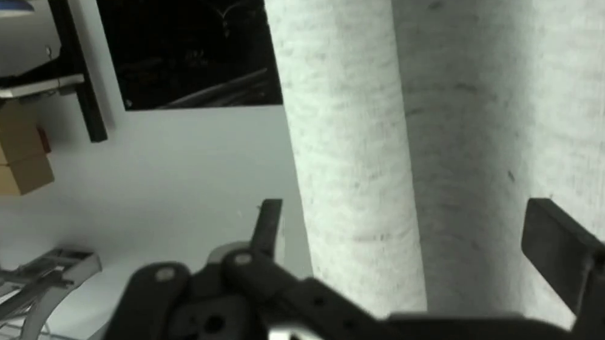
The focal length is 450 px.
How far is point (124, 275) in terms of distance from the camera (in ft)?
7.308

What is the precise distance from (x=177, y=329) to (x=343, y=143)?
127mm

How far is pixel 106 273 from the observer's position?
2272 millimetres

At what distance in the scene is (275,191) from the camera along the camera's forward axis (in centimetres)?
173.7

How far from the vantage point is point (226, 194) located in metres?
1.824

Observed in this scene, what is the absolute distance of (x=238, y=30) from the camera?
5.147 ft

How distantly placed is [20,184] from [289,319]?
205.8 centimetres

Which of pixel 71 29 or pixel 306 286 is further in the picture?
pixel 71 29

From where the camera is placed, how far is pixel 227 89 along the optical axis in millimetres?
1668

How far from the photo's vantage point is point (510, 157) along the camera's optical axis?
0.246 m

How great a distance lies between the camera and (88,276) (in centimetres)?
216.9

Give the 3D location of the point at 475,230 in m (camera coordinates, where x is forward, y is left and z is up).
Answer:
(0.305, -0.119, -0.042)

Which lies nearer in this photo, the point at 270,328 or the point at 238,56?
the point at 270,328

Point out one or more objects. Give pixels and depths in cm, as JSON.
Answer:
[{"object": "dark panel", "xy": [187, 22], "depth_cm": 163.8}]

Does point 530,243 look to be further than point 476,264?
No

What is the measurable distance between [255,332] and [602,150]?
14.6 cm

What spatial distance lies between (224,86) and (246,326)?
161.2 cm

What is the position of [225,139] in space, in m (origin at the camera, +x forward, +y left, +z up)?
(1.740, 0.299, 0.119)
